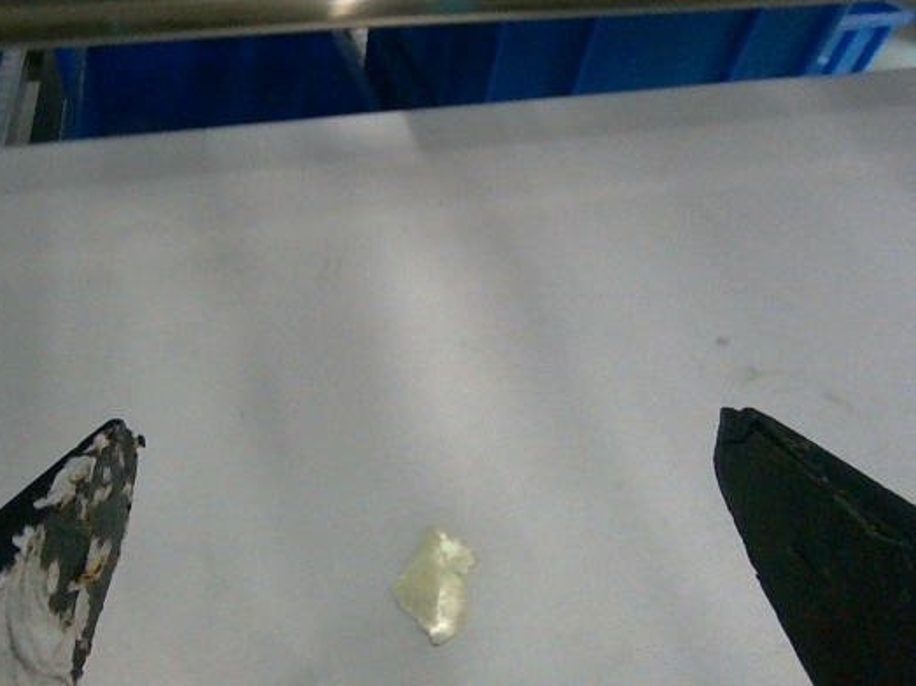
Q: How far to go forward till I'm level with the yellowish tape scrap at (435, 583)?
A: 80 millimetres
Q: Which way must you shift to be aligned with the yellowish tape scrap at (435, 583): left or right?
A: Right
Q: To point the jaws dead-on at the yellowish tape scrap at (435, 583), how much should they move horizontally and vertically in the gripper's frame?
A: Right 14 millimetres, down 142 millimetres
